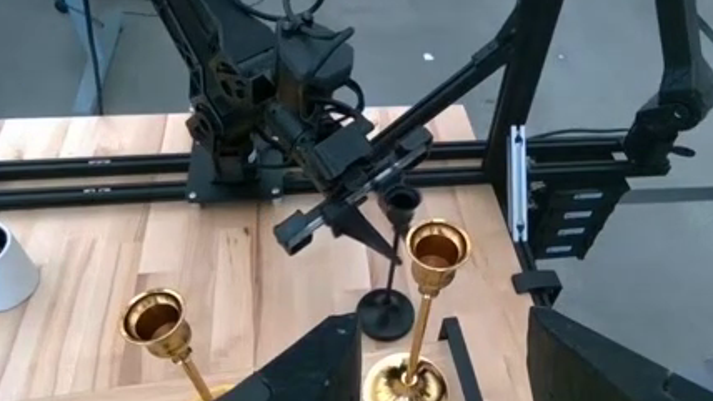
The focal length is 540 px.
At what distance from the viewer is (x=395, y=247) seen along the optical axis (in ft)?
1.824

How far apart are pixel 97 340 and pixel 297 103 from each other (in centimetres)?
34.8

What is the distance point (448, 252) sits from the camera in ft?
0.914

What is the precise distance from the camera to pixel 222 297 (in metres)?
0.641

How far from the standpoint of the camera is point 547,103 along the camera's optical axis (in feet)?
7.554

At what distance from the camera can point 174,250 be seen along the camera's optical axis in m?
0.687

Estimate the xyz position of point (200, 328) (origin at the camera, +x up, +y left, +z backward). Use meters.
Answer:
(-0.145, 0.174, -0.611)

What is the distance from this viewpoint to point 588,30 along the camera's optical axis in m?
2.740

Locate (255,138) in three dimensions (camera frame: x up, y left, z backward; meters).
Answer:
(0.082, 0.134, -0.748)

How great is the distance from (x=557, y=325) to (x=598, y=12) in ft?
10.573

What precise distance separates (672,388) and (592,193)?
31.59 inches

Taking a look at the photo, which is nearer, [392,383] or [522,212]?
[392,383]

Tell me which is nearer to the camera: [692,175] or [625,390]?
[625,390]

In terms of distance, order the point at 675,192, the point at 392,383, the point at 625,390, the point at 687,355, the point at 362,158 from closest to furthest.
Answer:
the point at 625,390
the point at 392,383
the point at 362,158
the point at 687,355
the point at 675,192

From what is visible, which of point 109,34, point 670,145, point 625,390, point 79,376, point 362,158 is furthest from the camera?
point 109,34

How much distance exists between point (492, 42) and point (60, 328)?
58.3 centimetres

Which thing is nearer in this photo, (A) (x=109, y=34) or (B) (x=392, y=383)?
(B) (x=392, y=383)

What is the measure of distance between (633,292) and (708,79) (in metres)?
1.119

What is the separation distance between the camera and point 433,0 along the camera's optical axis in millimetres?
2906

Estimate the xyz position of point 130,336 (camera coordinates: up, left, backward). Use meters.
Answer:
(-0.069, 0.113, -0.275)

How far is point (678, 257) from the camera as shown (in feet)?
5.669

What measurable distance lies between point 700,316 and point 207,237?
155.4 cm

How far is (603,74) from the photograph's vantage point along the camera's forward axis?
2470 mm
